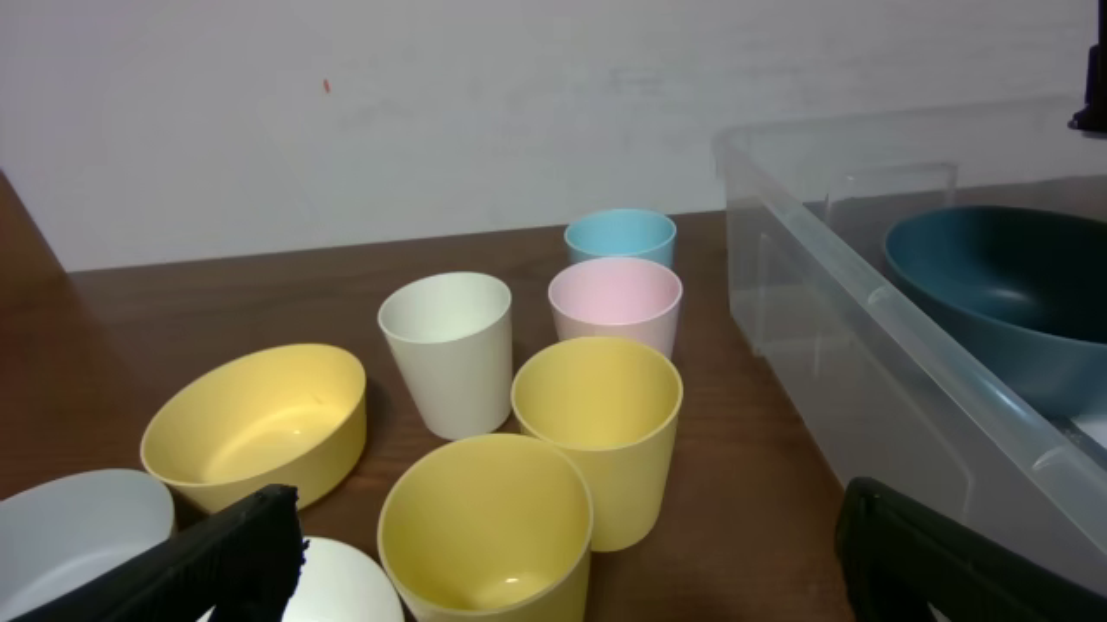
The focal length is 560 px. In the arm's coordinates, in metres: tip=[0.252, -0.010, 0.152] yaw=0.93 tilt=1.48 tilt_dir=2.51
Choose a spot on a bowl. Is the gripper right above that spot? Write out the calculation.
Bowl: at (260, 425)
Spot straight below the gripper: below the image
Error right in the image ~ -0.206 m
Error up in the image ~ 0.212 m
Image right, in the arm's axes = (cos(yaw), sin(yaw)) = (cos(0.93), sin(0.93)) = (0.598, 0.802)
Image up, in the arm's axes = (-sin(yaw), cos(yaw)) = (-0.802, 0.598)
Move = error right * image right + error up * image up = -0.206 * (0.598, 0.802) + 0.212 * (-0.802, 0.598) = (-0.293, -0.038) m
Goal = tip + move = (0.252, -0.010) + (-0.293, -0.038) = (-0.041, -0.048) m
Length of the move = sqrt((-0.293)**2 + (-0.038)**2) = 0.295 m
Lined up (within 0.02 m)? 0.295 >= 0.02, so no
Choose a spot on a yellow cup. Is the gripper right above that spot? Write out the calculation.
Yellow cup: at (597, 389)
Spot straight below the gripper: below the image
Error right in the image ~ 0.014 m
Error up in the image ~ 0.167 m
Image right, in the arm's axes = (cos(yaw), sin(yaw)) = (cos(0.93), sin(0.93)) = (0.598, 0.802)
Image up, in the arm's axes = (-sin(yaw), cos(yaw)) = (-0.802, 0.598)
Move = error right * image right + error up * image up = 0.014 * (0.598, 0.802) + 0.167 * (-0.802, 0.598) = (-0.126, 0.111) m
Goal = tip + move = (0.252, -0.010) + (-0.126, 0.111) = (0.126, 0.101) m
Length of the move = sqrt((-0.126)**2 + 0.111**2) = 0.168 m
Lined up (within 0.02 m)? 0.168 >= 0.02, so no
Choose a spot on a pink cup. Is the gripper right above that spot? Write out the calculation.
Pink cup: at (616, 294)
Spot straight below the gripper: below the image
Error right in the image ~ 0.031 m
Error up in the image ~ 0.246 m
Image right, in the arm's axes = (cos(yaw), sin(yaw)) = (cos(0.93), sin(0.93)) = (0.598, 0.802)
Image up, in the arm's axes = (-sin(yaw), cos(yaw)) = (-0.802, 0.598)
Move = error right * image right + error up * image up = 0.031 * (0.598, 0.802) + 0.246 * (-0.802, 0.598) = (-0.179, 0.172) m
Goal = tip + move = (0.252, -0.010) + (-0.179, 0.172) = (0.073, 0.162) m
Length of the move = sqrt((-0.179)**2 + 0.172**2) = 0.248 m
Lined up (within 0.02 m)? 0.248 >= 0.02, so no
